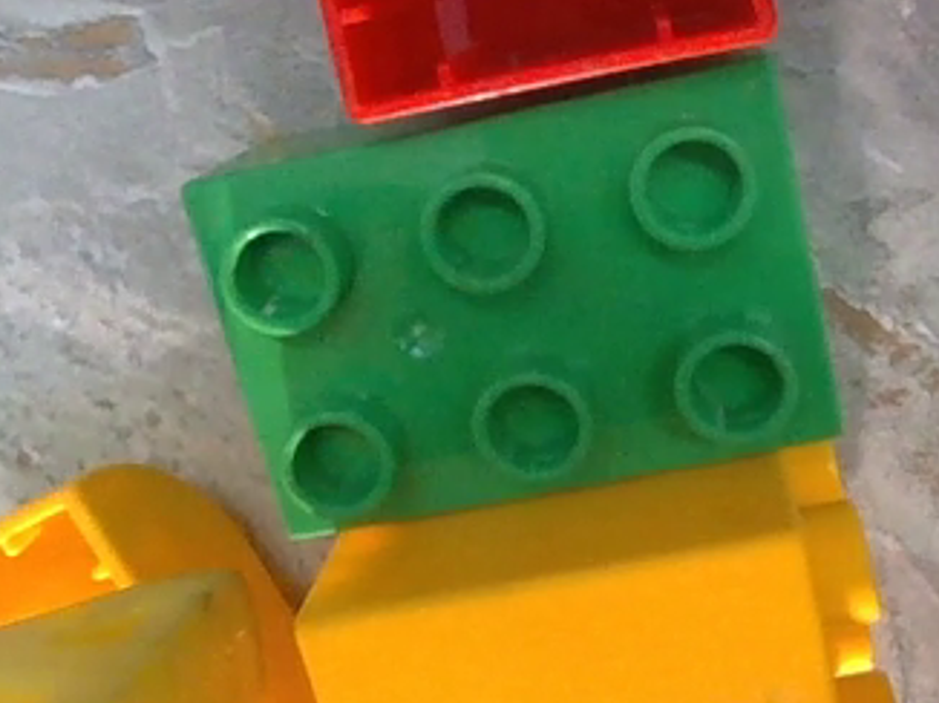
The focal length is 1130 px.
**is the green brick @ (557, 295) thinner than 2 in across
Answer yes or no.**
yes

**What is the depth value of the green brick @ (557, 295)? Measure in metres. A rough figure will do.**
0.09 m

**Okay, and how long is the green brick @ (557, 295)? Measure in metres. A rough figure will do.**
0.05 m

